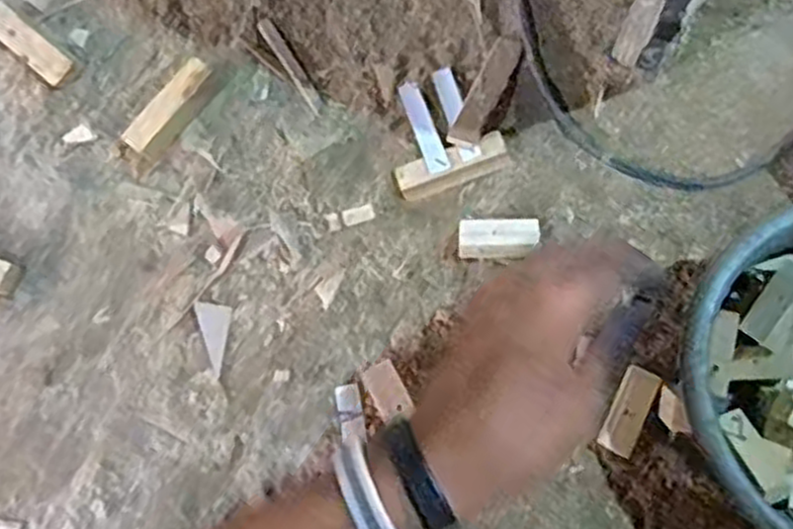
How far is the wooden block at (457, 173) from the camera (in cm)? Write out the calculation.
Opposite edges: (396, 187), (507, 148)
Real span ≈ 7.9 cm
Span in the image = √((507 − 396)² + (187 − 148)²) = 118 px
Focal length ≈ 780 px
Depth = focal length × real span / span in the image = 780 × 7.9 / 118 = 52.2 cm
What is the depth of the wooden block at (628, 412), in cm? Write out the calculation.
Opposite edges: (648, 371), (611, 453)
Real span ≈ 5.6 cm
Span in the image = √((648 − 611)² + (453 − 371)²) = 90 px
Depth = focal length × real span / span in the image = 780 × 5.6 / 90 = 48.5 cm
